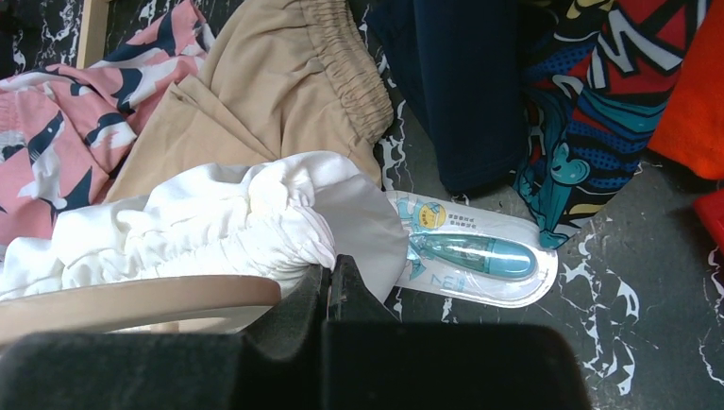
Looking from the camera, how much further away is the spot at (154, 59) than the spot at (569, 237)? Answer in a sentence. The distance from the camera to the spot at (154, 59) exceeds that to the spot at (569, 237) by 16.5cm.
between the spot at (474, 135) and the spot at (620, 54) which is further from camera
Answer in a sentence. Depth comparison of the spot at (474, 135) and the spot at (620, 54): the farther is the spot at (474, 135).
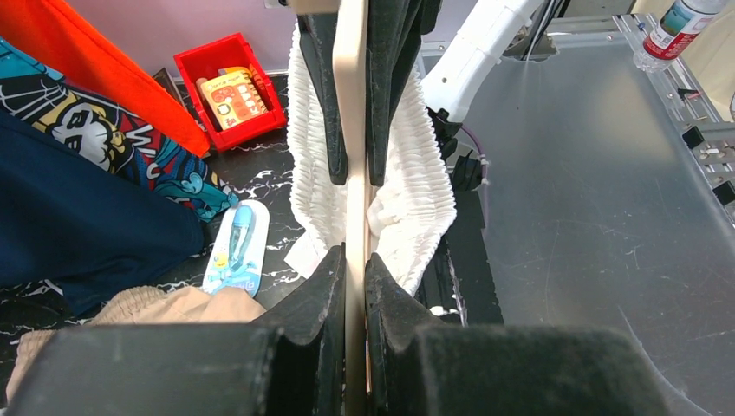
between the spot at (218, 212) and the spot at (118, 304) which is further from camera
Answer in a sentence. Depth comparison of the spot at (218, 212) and the spot at (118, 304): the farther is the spot at (218, 212).
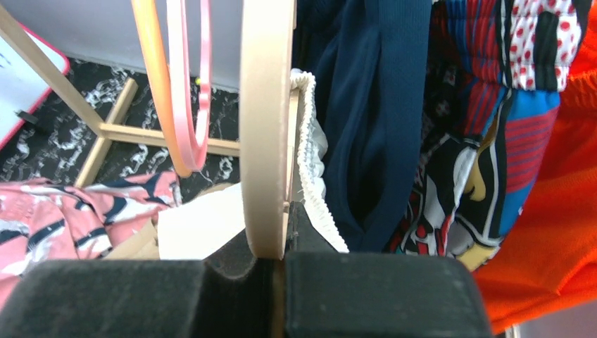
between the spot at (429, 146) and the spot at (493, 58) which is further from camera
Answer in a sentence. Depth comparison of the spot at (429, 146) and the spot at (493, 58): the farther is the spot at (429, 146).
